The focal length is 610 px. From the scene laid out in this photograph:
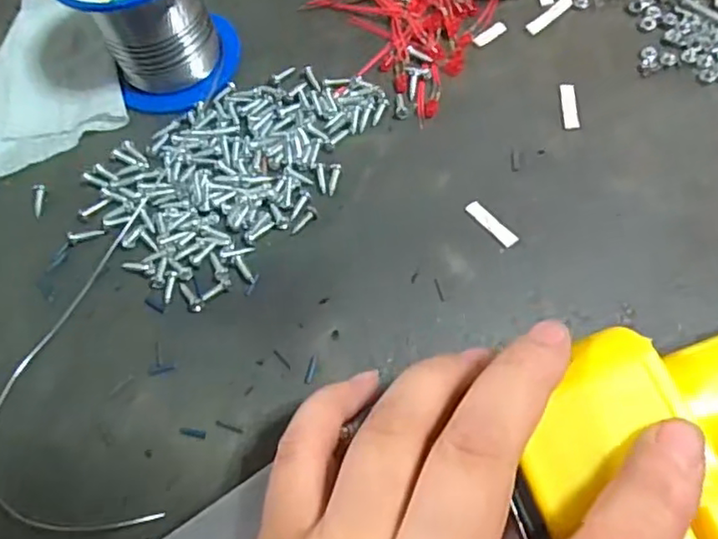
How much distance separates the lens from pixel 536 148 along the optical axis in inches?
10.49

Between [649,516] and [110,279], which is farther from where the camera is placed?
[110,279]

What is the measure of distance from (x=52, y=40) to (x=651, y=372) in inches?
11.97

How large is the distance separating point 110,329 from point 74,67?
138mm

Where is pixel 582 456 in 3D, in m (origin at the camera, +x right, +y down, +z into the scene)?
(0.058, 0.049, 0.165)

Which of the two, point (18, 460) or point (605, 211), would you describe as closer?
point (18, 460)

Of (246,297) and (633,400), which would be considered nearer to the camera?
(633,400)

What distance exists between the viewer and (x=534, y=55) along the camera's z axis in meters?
0.29

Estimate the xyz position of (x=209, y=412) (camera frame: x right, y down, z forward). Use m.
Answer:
(-0.054, 0.051, 0.225)

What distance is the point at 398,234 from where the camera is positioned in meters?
0.25

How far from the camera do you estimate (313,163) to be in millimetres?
267

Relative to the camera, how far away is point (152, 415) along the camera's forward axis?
226mm

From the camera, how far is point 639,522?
0.14 meters

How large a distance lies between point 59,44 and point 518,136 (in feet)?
0.75

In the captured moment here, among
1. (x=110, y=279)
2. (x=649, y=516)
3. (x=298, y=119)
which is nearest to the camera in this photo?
(x=649, y=516)

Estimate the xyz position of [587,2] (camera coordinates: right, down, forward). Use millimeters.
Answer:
(113, -132, 298)

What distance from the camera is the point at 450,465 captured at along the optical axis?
148 millimetres

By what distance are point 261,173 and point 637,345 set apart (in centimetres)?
16.3

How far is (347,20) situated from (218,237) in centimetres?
13.4

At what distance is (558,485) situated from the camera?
0.532ft

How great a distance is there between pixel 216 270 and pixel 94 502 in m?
0.09

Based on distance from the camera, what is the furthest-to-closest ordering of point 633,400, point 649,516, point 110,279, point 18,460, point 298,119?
point 298,119, point 110,279, point 18,460, point 633,400, point 649,516

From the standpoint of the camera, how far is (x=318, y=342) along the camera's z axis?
234mm
